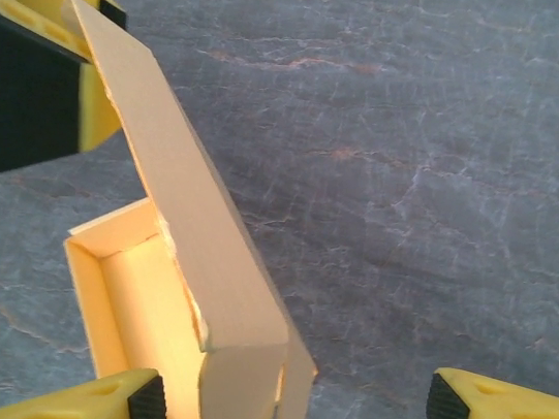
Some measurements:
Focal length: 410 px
**Question:** Could you work out how far sideways the hand needs to shift to line up with the shallow open tray at (130, 300) (inches)?
**Answer:** I'd say 4.5 inches to the left.

**Question:** Please estimate how far the shallow open tray at (130, 300) lies ahead of the gripper tips along its pointing axis. Report lengths in inches.
**Answer:** 6.3 inches ahead.

